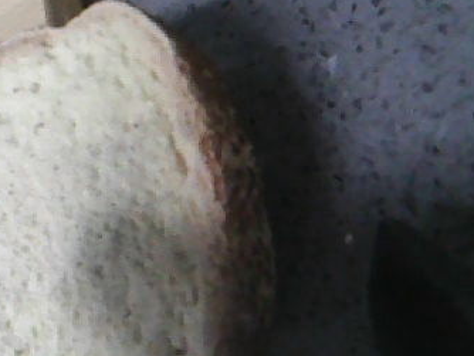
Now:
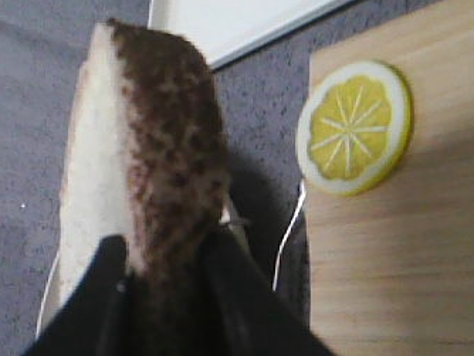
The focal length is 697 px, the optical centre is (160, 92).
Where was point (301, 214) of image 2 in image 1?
out of view
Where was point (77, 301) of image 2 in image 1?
on the gripper
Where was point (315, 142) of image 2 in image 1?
out of view
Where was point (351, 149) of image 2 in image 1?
out of view
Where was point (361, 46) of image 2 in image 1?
out of view
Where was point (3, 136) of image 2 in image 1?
out of view
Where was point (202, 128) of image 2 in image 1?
moved
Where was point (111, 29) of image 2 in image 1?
moved
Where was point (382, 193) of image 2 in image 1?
out of view
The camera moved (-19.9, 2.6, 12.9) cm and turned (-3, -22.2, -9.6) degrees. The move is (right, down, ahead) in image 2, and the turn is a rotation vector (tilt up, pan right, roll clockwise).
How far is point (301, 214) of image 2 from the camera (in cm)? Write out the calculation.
Same point in image 1: out of view, so can't triangulate
Depth by eye ~ 30.5 cm
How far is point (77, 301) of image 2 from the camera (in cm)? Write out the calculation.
Same point in image 1: it moves with the camera, so can't triangulate
Depth by eye ~ 9.0 cm
